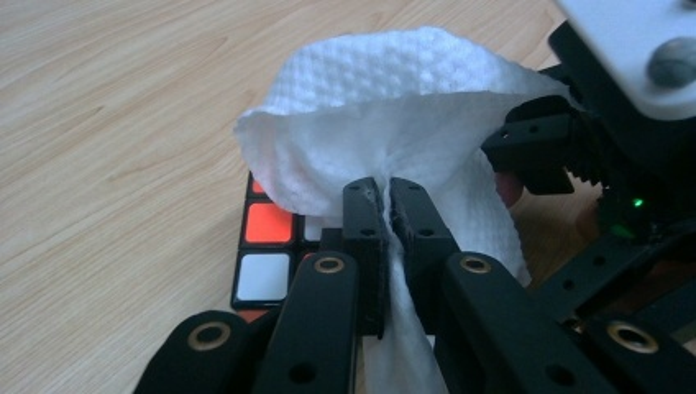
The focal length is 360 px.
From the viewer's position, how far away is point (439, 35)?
9.3cm

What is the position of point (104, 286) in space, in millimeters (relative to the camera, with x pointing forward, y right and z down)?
(161, -111, 41)

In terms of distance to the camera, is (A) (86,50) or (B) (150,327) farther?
(A) (86,50)

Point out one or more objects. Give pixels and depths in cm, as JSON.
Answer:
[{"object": "puzzle cube", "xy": [268, 247], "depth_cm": 12.5}, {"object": "wooden table", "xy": [114, 123], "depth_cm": 21.6}, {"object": "white textured wipe", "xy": [394, 105], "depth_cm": 9.7}]

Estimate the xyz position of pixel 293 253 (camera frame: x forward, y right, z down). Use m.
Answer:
(0.125, -0.019, 0.020)

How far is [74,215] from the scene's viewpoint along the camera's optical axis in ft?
0.594

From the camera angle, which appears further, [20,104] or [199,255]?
[20,104]

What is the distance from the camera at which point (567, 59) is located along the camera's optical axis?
0.101m

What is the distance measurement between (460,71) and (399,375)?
0.074 m

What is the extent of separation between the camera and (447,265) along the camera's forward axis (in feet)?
0.229

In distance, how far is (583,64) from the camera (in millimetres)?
97

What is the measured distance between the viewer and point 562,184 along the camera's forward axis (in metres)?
0.152

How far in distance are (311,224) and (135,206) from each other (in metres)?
0.111

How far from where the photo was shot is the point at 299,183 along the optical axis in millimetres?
116

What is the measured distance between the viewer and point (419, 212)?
0.084m

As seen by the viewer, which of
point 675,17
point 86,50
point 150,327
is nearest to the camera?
point 675,17

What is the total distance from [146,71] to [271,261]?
0.196m

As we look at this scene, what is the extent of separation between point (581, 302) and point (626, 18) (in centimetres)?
7.5
